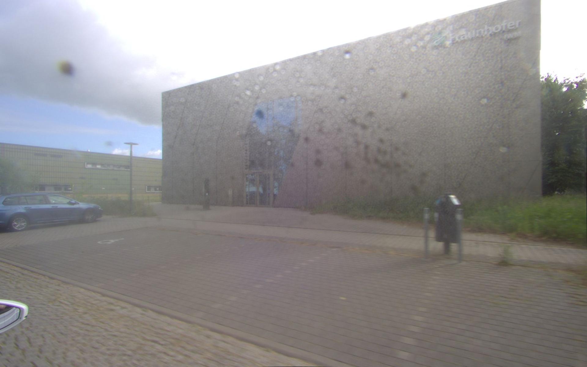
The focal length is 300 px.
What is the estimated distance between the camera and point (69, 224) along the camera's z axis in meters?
13.2

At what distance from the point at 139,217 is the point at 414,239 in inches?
536

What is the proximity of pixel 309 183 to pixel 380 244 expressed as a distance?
11837mm

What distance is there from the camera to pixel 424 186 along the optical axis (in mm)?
16183

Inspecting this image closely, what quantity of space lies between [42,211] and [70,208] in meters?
1.01

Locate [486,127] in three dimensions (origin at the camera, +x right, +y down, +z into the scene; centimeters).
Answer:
(947, -289, 1477)

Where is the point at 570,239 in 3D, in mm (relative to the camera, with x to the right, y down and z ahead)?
(7518, 1308, 8146)

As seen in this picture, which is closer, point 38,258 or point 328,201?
point 38,258

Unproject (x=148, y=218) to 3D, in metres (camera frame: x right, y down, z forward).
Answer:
(-7.28, 1.43, 15.05)

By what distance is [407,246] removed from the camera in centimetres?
796

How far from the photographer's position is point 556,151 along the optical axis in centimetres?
3769

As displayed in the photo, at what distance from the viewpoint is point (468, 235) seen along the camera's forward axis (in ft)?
30.6

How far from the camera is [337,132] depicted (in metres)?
18.8

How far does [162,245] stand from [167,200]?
20.4 meters

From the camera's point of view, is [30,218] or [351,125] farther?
[351,125]

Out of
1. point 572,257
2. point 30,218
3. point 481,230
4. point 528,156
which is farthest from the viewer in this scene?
point 528,156

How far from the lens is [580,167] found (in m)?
38.0

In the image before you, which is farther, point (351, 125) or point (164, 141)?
point (164, 141)

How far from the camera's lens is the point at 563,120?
125 ft

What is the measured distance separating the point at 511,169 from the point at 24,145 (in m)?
80.6

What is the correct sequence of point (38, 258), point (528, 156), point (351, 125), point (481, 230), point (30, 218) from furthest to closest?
point (351, 125) → point (528, 156) → point (30, 218) → point (481, 230) → point (38, 258)

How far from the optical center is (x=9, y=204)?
38.9ft

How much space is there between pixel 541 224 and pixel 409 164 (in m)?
7.98
